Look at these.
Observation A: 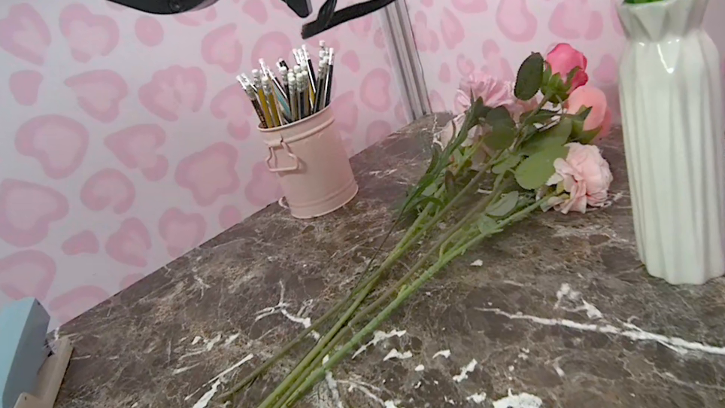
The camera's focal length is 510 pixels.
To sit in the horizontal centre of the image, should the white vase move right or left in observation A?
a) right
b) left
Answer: b) left
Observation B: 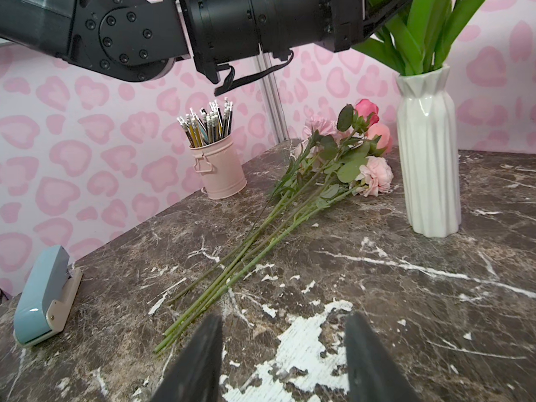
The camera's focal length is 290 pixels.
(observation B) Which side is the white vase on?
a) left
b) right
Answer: b) right
